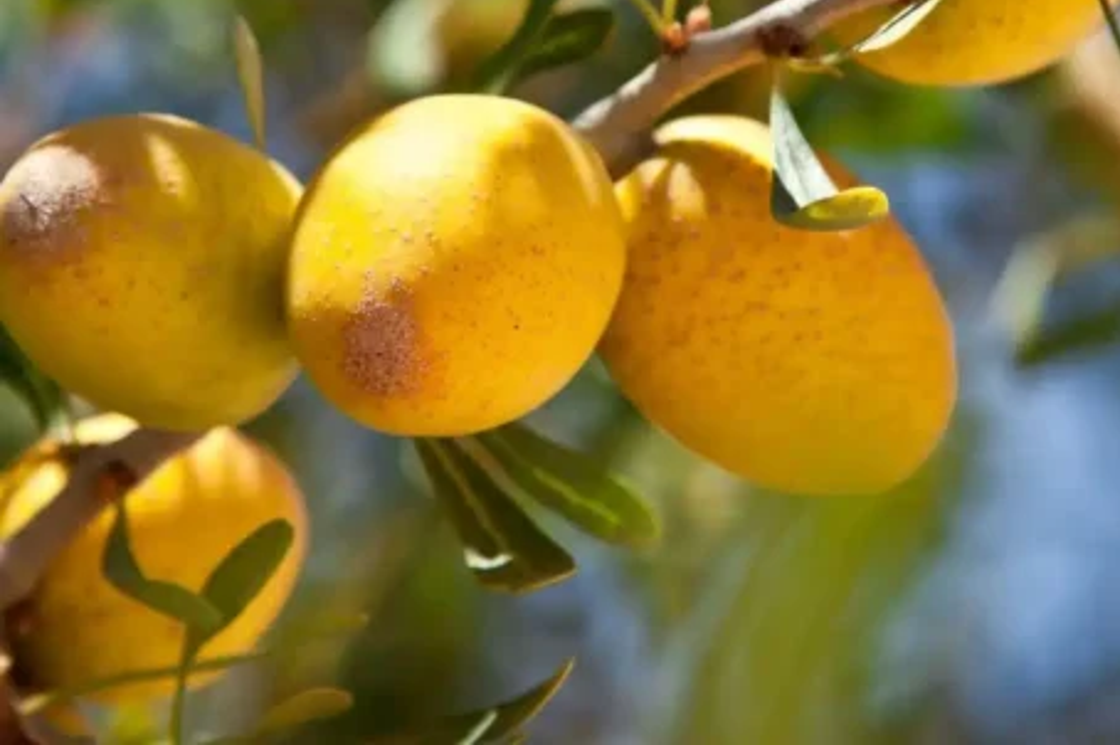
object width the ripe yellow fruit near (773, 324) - 0.02 meters
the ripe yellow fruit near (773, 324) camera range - 0.21 meters
